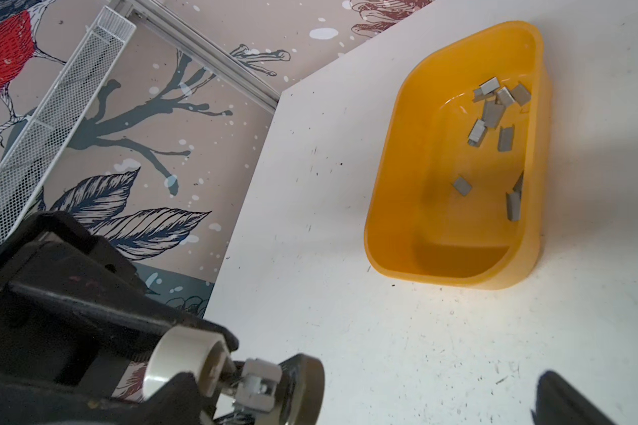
If this image had been mistakenly mirrored left-to-right, on which side of the staples near (495,111) would the opened stapler near (261,389) appear, left or right?
Right
If a person described the opened stapler near (261,389) as being to the left of the staples near (495,111) here, did they make an error?
No
